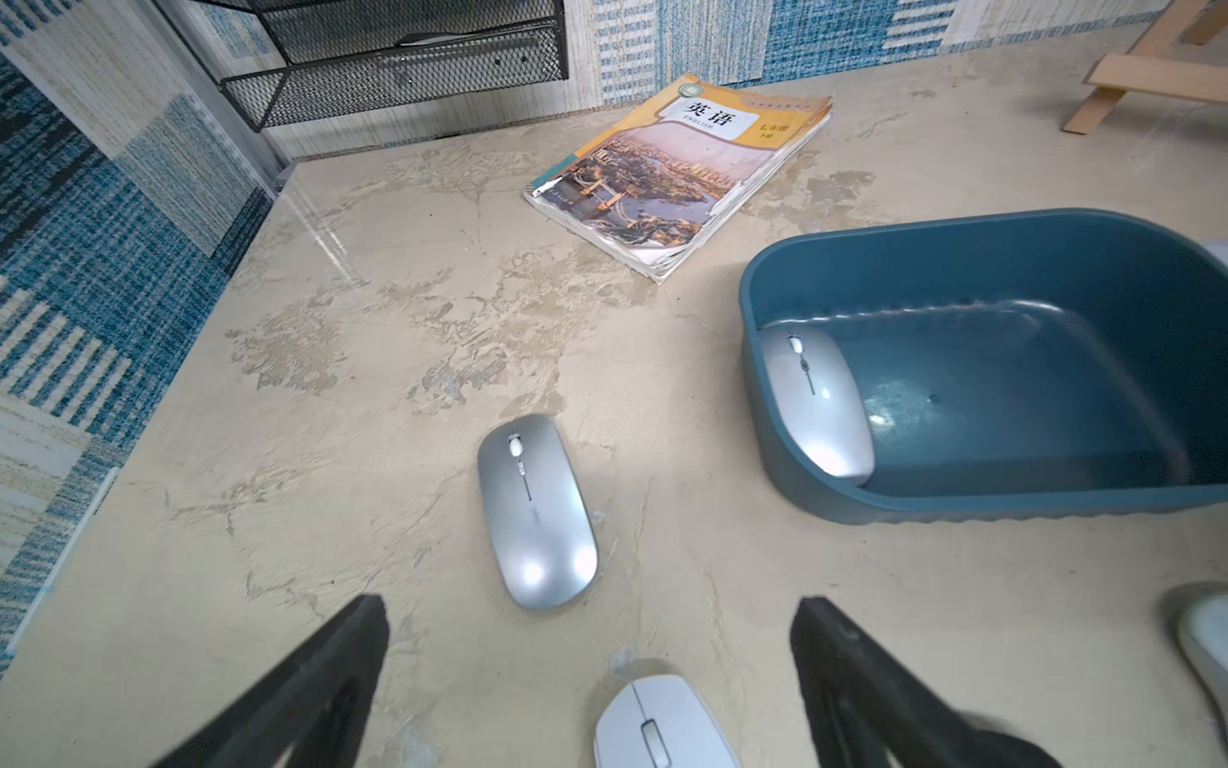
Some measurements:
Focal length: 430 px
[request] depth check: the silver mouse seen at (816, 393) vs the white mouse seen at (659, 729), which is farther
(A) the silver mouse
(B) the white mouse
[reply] (A) the silver mouse
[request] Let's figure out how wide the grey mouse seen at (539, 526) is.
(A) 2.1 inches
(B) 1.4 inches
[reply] (A) 2.1 inches
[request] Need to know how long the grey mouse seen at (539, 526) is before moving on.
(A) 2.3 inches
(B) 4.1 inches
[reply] (B) 4.1 inches
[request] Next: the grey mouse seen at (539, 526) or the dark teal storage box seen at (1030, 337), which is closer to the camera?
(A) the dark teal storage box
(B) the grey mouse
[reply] (B) the grey mouse
